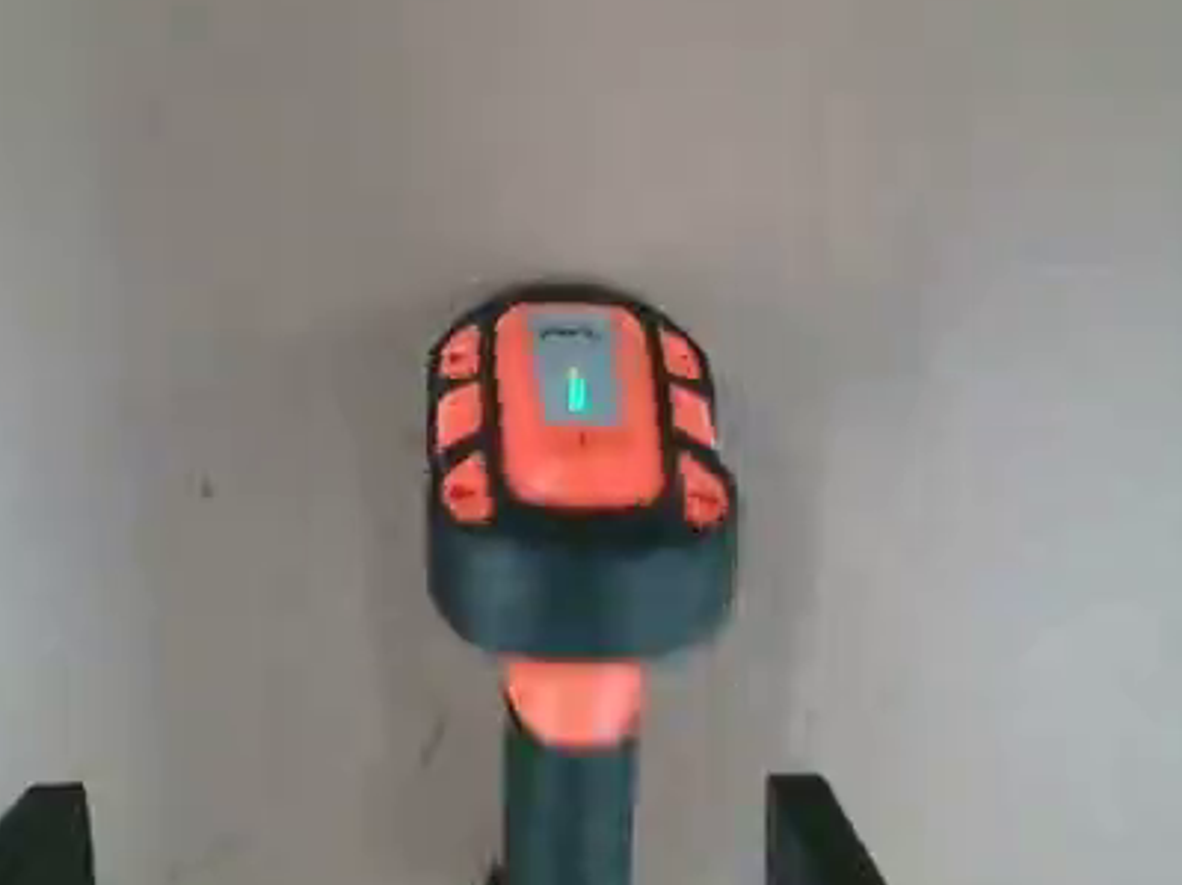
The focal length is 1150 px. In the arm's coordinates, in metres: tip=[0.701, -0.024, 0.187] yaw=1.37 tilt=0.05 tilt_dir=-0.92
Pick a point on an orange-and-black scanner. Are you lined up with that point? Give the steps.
Orange-and-black scanner: at (579, 498)
Where the gripper would land: (477, 575)
Offset right in the picture ≈ 0.021 m
Offset up in the picture ≈ 0.016 m
Picture right, in the arm's axes = (cos(yaw), sin(yaw)) = (cos(1.37), sin(1.37)) = (0.199, 0.980)
Picture up, in the arm's axes = (-sin(yaw), cos(yaw)) = (-0.980, 0.199)
Move = offset right × picture right + offset up × picture up = 0.021 × (0.199, 0.980) + 0.016 × (-0.980, 0.199) = (-0.012, 0.024) m
Goal = tip + move = (0.701, -0.024) + (-0.012, 0.024) = (0.689, 0.000) m
Distance to move = √((-0.012)² + 0.024²) = 0.027 m
Lined up (within 0.02 m)? 0.027 ≥ 0.02, so no
